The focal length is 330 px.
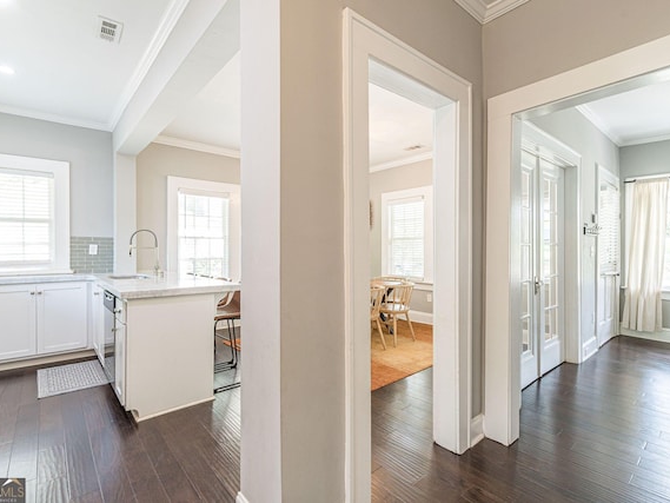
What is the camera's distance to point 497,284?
2.17 m

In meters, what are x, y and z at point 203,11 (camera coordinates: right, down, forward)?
(-0.75, -1.36, 1.87)

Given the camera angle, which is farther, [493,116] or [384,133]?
[384,133]

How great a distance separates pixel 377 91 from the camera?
3.25m

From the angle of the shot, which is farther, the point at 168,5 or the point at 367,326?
the point at 168,5

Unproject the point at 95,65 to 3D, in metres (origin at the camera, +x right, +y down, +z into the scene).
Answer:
(-2.06, -1.60, 2.81)

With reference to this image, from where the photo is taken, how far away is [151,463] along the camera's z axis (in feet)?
6.34

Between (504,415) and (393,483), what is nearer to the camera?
(393,483)

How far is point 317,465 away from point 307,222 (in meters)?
0.98

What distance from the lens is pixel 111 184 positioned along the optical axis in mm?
4187

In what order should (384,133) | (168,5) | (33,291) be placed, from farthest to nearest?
(384,133), (33,291), (168,5)

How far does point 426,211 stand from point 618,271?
286cm

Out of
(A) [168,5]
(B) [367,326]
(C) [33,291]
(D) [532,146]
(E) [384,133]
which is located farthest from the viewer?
(E) [384,133]

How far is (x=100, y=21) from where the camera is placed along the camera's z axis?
2.28m

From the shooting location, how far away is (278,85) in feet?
4.06

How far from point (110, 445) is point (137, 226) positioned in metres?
3.03

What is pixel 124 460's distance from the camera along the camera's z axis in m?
1.95

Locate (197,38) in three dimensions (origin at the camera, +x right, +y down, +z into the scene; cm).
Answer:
(-81, -125, 193)

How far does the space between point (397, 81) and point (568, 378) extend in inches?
129

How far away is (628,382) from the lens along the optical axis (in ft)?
10.7

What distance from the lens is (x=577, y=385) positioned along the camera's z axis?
10.3 ft

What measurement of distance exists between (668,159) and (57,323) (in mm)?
7930

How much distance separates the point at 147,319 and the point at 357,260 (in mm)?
1846
